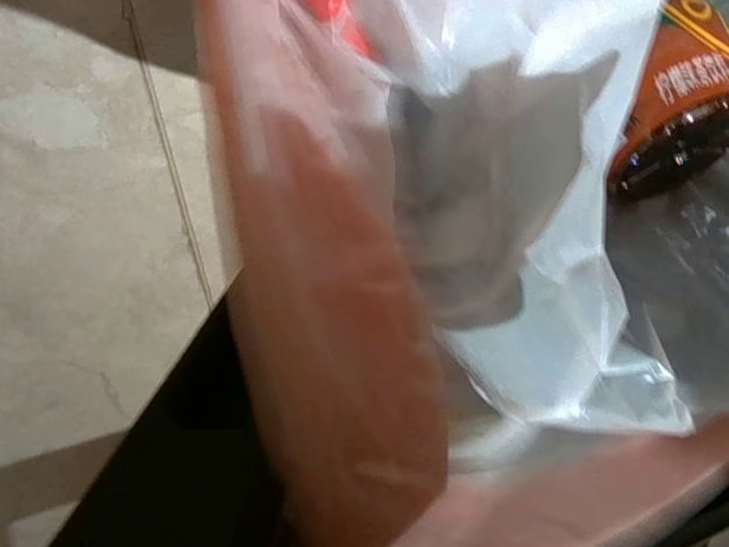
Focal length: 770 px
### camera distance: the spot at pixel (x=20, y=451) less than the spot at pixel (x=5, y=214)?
no

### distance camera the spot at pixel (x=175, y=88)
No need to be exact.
39 cm

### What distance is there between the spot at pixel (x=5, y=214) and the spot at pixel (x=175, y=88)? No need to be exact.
10 cm

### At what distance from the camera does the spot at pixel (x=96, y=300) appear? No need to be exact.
46 cm

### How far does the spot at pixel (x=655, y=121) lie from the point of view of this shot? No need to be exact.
21 cm

